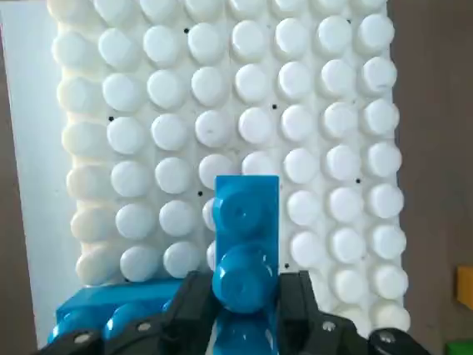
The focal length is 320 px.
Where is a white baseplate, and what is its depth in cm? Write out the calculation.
Pixel: (251, 91)
Endpoints: (72, 167), (398, 151)
Size in pixels = √((398 − 72)² + (167 − 151)²) = 326 px
True size ≈ 24.0 cm
Depth = focal length × true size ÷ size in pixels = 320 × 24.0 ÷ 326 = 23.6 cm
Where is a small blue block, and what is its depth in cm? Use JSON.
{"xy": [245, 266], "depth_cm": 12.0}
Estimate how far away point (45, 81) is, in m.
0.246
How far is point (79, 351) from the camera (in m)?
0.087
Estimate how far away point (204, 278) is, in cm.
13.5
